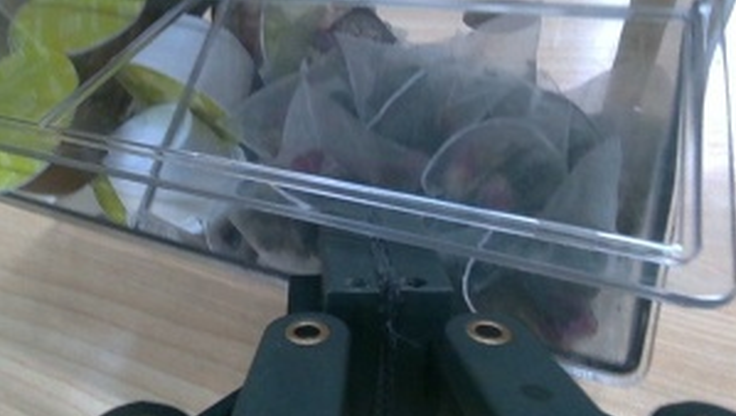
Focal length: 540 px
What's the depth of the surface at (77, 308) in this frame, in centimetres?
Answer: 22.4 cm
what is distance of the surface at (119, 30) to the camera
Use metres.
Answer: 0.184 m
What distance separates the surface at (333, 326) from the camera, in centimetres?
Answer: 7.3 cm
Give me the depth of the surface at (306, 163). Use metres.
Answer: 0.155 m
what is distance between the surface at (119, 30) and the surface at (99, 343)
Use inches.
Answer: 4.9 in
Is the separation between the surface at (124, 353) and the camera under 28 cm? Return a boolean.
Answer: True
